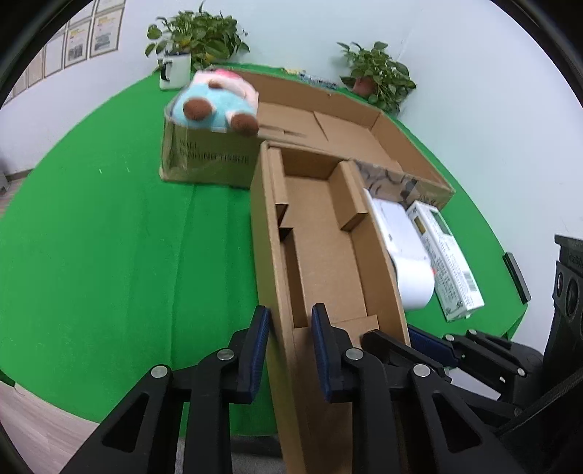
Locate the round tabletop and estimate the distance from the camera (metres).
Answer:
(109, 255), 0.168 metres

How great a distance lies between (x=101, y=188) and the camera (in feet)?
0.68

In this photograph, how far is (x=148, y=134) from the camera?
299 millimetres

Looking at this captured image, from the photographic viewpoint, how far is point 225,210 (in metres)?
0.24

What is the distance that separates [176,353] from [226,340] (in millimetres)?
43

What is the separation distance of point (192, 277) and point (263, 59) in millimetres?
1448

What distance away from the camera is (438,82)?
0.74 m

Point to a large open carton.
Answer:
(327, 120)

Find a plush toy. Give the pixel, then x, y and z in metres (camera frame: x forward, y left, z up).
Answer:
[215,102], at (0.200, 0.081, 0.156)

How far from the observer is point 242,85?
0.25 metres

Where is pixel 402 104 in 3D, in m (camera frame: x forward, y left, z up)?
(1.020, -0.674, 0.838)

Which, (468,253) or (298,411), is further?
(468,253)

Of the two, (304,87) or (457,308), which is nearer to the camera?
(457,308)

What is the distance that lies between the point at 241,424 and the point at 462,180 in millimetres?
1081

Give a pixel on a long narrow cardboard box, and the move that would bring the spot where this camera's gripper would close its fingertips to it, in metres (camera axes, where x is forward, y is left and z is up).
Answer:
(320, 237), offset (0.052, -0.026, 0.042)

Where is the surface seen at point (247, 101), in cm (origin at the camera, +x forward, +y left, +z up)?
(25.0, 5.5, 18.9)

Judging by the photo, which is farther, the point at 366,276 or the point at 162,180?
the point at 162,180

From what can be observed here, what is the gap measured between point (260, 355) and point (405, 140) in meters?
0.55

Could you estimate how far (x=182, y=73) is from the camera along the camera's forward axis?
0.48 metres

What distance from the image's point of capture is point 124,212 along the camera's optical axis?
0.20 metres

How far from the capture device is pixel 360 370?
0.215 feet
